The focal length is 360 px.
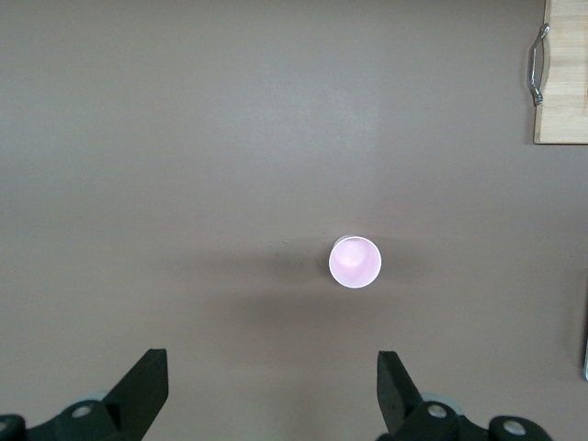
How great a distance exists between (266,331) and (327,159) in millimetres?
313

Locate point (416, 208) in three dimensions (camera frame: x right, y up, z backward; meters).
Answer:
(0.197, 0.027, -0.586)

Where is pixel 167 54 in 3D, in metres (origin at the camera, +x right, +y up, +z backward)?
(-0.206, 0.270, -0.562)

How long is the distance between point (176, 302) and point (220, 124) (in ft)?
1.029

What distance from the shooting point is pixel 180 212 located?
0.597 m

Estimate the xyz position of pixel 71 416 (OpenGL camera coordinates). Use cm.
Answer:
(-6.5, -5.5, -10.1)

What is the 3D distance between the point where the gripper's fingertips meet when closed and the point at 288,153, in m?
0.451

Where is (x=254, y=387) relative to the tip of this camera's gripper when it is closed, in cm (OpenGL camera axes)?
(-6.7, -23.0, -47.3)

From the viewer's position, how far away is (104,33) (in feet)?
1.840

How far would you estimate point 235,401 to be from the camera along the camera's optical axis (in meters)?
0.642

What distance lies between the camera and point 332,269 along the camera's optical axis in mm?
555

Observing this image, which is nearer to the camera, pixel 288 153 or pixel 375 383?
pixel 288 153

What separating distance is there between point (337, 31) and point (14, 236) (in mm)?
642

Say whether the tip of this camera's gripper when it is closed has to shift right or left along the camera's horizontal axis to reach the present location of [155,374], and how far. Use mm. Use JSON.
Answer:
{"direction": "left", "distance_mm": 45}

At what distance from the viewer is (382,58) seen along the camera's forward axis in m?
0.555

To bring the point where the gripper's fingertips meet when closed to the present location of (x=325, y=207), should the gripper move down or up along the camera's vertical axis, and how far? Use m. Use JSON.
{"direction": "up", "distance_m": 0.091}

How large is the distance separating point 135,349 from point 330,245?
0.395 metres

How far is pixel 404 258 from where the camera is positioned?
0.599 m

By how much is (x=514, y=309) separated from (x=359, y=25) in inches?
21.00

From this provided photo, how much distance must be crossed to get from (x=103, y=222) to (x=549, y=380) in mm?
822

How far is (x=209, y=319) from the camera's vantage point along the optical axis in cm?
62.2

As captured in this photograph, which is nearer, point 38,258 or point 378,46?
point 378,46

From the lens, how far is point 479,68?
552 mm

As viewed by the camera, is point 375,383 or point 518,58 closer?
point 518,58

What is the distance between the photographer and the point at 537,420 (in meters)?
0.630
